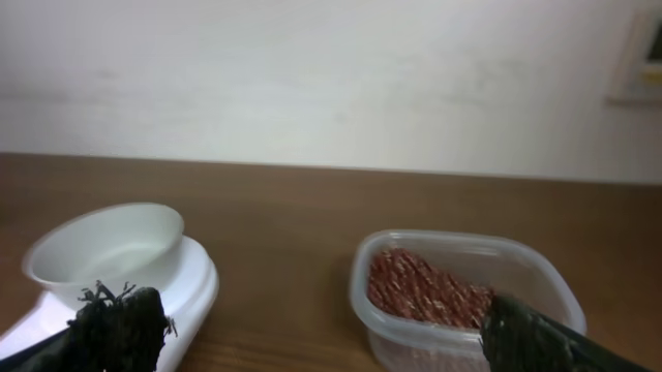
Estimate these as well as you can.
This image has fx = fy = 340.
1. Along the approach axis only, how far from the fingertips to the scale seen at (191, 295)?
16.4 centimeters
2. How far should you strafe to line up with the scale seen at (191, 295)?
left by 12.6 centimeters
3. Suppose you drive the end effector forward by 10 centimeters. Would you still come up short of the bowl seen at (103, 248)? Reply YES or NO.
YES
4. Is the bowl seen at (103, 248) located at the right of the gripper, in this picture? Reply YES or NO.
NO
